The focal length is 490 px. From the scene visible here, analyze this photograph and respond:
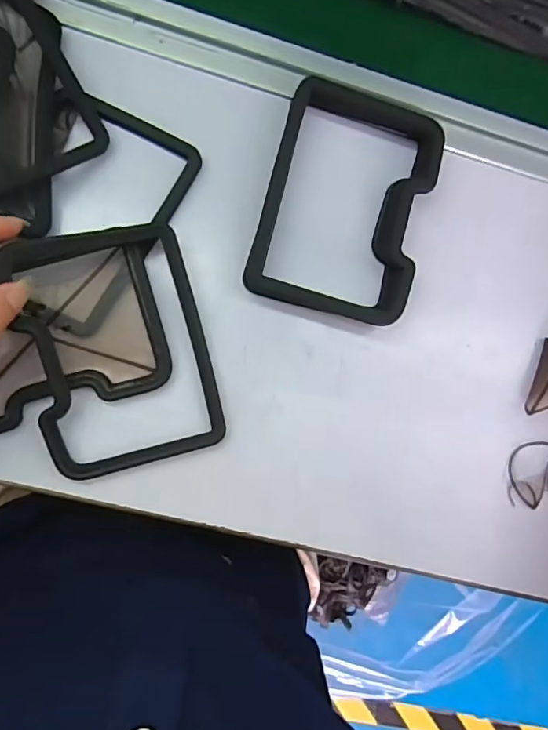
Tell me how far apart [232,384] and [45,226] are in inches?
6.18

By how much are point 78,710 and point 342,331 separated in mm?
250

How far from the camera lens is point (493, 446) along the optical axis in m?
0.35

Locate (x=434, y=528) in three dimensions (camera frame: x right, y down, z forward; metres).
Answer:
(0.113, 0.115, 0.346)

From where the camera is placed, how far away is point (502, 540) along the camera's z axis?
0.35 metres

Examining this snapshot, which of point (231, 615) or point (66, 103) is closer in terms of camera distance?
point (231, 615)

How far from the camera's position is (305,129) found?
338 mm

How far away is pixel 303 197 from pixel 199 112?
91mm

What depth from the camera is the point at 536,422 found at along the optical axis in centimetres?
35.6

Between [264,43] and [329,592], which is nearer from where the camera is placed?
[264,43]

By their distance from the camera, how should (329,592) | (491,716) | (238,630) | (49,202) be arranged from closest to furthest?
1. (238,630)
2. (49,202)
3. (329,592)
4. (491,716)

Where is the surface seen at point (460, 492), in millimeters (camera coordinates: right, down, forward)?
(133, 91, 351)

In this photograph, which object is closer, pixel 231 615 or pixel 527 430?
pixel 231 615

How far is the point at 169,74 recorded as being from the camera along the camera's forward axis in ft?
1.09

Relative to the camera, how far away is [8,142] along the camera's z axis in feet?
0.97

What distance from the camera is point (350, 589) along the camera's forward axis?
0.88 meters

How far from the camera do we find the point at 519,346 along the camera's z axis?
360 mm

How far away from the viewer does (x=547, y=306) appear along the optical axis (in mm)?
368

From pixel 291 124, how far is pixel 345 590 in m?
0.79

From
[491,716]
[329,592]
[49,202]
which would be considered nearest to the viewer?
[49,202]

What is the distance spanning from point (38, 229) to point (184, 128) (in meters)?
0.12

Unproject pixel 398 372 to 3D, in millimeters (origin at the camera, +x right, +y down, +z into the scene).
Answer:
(88, 6, 347)

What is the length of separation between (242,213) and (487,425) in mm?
230
